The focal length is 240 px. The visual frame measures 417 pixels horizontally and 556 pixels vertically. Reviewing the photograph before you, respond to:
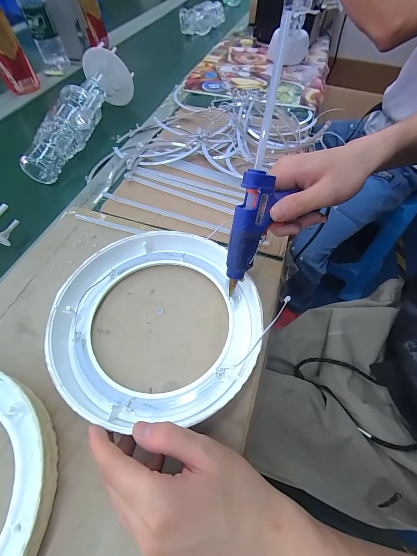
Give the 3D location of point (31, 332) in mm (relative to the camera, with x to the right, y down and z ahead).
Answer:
(-201, 62, 278)

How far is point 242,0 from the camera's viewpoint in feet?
3.544

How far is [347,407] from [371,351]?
0.296ft

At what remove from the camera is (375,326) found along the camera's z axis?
0.356 m

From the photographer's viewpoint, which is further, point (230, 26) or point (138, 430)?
point (230, 26)

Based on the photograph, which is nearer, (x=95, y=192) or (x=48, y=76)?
(x=95, y=192)

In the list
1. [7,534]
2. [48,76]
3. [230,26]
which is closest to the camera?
[7,534]

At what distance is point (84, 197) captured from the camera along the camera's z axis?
0.398m

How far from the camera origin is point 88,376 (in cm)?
24.2

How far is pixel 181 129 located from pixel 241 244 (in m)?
0.374

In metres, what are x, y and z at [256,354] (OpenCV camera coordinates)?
(0.045, 0.072, 0.232)

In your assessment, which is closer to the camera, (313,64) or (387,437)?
(387,437)

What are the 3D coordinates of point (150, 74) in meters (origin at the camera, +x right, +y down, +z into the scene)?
(-0.240, -0.848, 1.015)

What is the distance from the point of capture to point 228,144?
452 mm

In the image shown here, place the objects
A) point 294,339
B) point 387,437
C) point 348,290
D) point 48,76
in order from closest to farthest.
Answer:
point 387,437 → point 294,339 → point 48,76 → point 348,290

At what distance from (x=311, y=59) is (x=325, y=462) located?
0.975 meters

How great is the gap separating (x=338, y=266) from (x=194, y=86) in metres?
0.835

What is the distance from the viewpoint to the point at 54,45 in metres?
0.643

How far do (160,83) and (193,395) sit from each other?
4.180 feet

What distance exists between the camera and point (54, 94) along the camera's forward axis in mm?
602

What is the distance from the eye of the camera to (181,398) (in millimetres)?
236

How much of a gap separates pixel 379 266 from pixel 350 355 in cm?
86.8

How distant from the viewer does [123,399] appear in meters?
0.231
